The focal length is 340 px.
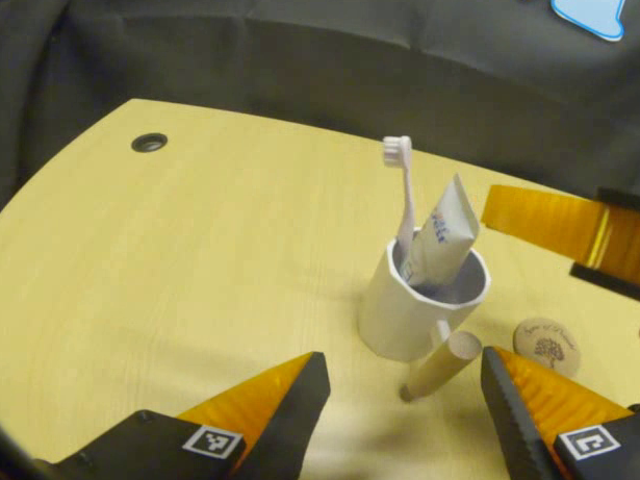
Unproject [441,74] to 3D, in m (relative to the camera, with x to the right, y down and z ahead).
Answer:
(0.197, -0.330, 0.486)

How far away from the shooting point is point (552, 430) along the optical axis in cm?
6.7

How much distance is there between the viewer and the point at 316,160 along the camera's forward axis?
1.657 feet

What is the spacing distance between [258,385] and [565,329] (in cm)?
38.6

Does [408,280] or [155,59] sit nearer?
[408,280]

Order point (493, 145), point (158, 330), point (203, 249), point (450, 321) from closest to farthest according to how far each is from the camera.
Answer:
point (450, 321) < point (158, 330) < point (203, 249) < point (493, 145)

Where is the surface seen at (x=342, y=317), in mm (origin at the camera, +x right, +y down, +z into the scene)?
(19, 84, 312)

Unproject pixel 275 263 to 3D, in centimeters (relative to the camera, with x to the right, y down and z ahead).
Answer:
(-4.8, 2.8, 34.7)

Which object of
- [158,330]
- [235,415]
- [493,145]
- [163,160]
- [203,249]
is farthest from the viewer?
[493,145]

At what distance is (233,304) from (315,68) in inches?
18.29

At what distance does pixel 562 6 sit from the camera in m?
0.320

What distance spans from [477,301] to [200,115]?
22.70 inches

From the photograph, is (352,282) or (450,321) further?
(352,282)

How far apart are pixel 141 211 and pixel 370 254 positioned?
0.286 m

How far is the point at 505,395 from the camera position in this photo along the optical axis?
0.315 ft

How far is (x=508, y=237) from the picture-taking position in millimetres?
445

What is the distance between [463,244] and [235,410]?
0.485ft

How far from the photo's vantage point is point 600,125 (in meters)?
0.471

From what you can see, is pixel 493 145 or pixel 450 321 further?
pixel 493 145

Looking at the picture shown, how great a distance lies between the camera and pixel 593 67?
1.276 ft

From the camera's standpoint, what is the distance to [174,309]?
286mm

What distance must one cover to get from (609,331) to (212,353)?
1.615ft

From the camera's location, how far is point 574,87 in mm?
434
